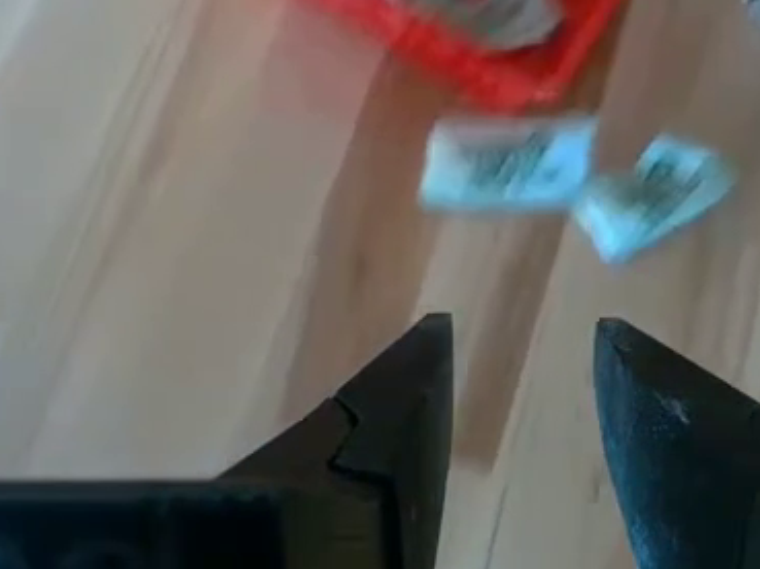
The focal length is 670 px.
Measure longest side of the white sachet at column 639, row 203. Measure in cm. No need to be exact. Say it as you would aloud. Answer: six centimetres
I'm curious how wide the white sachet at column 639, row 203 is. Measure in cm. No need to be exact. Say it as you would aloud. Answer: three centimetres
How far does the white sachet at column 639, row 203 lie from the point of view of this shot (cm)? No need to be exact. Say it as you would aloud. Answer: twenty-five centimetres
